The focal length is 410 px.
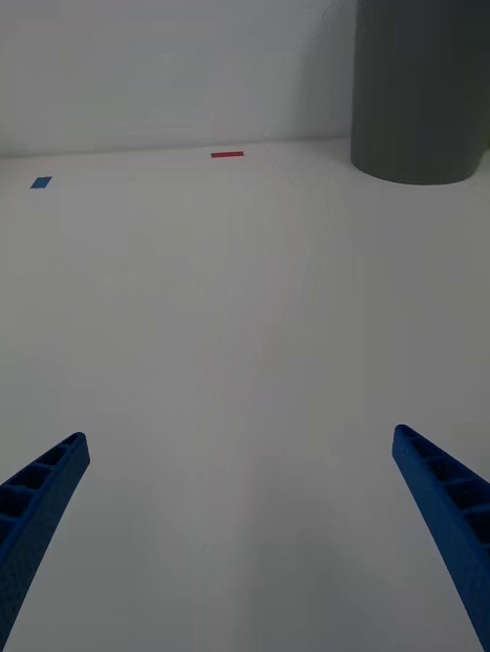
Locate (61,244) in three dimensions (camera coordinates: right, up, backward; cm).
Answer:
(-17.5, 7.8, -39.1)

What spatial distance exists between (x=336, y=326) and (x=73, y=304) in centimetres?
20.0

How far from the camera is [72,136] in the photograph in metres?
0.570

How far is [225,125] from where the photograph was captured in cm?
57.6

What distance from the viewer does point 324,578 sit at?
171 millimetres

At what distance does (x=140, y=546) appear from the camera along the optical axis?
0.600ft

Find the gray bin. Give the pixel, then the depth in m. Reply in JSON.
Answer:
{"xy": [423, 80], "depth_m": 0.404}

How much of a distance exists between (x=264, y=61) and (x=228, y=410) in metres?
0.487

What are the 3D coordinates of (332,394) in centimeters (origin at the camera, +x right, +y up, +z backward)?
(5.2, -4.1, -24.4)

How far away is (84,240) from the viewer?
395mm

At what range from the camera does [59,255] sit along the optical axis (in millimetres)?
376

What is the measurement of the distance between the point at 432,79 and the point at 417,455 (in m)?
0.420

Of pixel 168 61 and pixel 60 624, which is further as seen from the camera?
pixel 168 61

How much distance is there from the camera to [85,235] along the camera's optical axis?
0.405m

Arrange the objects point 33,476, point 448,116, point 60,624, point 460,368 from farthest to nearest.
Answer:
1. point 448,116
2. point 460,368
3. point 60,624
4. point 33,476

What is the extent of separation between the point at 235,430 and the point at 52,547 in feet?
0.332

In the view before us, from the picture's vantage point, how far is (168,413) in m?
0.238

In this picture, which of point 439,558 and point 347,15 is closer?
point 439,558
